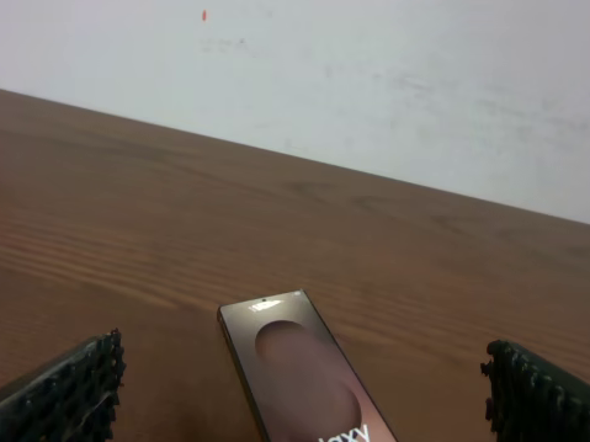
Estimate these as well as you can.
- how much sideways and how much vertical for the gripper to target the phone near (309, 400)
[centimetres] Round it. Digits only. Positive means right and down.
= 0, 15
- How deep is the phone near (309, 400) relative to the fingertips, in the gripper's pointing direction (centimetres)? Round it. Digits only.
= 11
